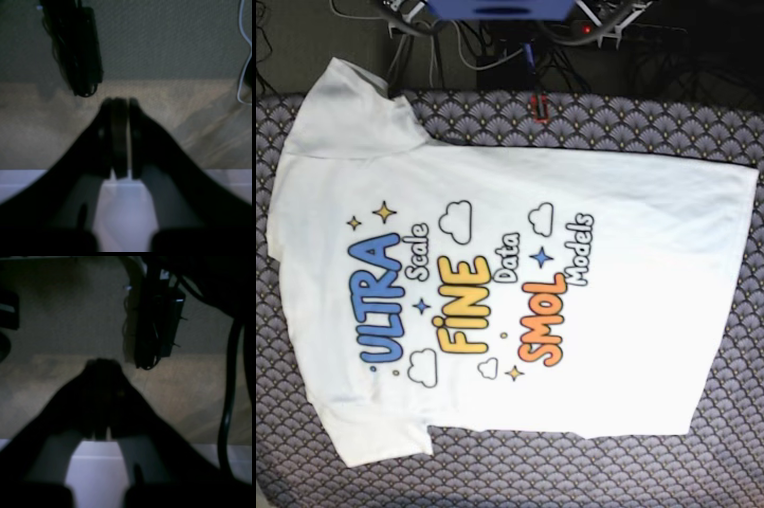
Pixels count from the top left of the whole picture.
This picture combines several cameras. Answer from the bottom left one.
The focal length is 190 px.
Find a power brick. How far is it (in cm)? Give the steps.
Location: (158, 322)
Opposite edges: (137, 315), (183, 318)
Apparent size = sqrt((183 - 137)^2 + (318 - 315)^2) = 46 px
True size ≈ 13.7 cm
Depth = focal length * true size / apparent size = 190 * 13.7 / 46 = 56.6 cm
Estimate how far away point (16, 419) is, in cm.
101.6
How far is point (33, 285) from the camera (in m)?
0.586
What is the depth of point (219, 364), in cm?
77.2
